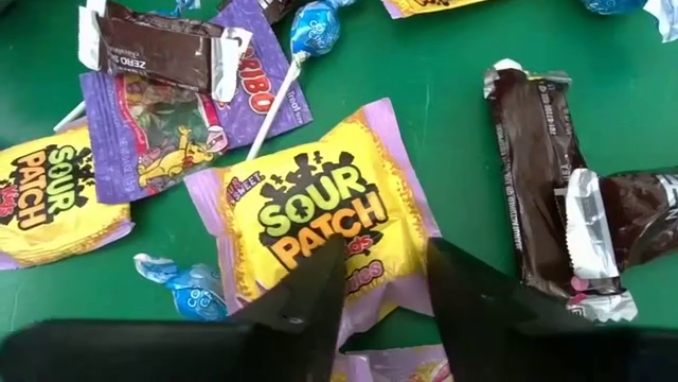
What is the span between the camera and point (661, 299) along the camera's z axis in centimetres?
10.0

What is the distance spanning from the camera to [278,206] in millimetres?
113

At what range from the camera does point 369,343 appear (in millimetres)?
111

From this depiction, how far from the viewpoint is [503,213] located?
0.117m

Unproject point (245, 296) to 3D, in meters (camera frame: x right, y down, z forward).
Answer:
(-0.031, 0.033, 0.109)

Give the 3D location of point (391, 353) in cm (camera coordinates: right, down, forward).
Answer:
(1.5, 4.9, 10.5)

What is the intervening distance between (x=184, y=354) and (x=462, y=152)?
0.114 m

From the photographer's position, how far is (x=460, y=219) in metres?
0.119

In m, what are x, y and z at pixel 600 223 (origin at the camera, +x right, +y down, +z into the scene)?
(0.071, 0.008, 0.094)

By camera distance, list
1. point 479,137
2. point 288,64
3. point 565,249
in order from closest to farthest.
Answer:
point 565,249, point 479,137, point 288,64

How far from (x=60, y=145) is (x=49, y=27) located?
0.103 meters

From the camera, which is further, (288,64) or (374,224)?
(288,64)

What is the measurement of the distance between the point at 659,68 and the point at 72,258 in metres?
0.241

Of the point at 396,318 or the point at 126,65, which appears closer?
the point at 396,318

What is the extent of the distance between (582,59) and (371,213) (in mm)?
103

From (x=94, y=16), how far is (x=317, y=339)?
167 mm

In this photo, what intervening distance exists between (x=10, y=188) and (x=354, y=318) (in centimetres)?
15.1

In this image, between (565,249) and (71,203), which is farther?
(71,203)

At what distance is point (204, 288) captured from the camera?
11.1cm

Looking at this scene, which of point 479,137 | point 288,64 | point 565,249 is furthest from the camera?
point 288,64

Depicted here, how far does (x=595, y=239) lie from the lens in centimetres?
9.4

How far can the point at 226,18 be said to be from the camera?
15.8cm

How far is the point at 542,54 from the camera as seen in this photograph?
0.438 feet
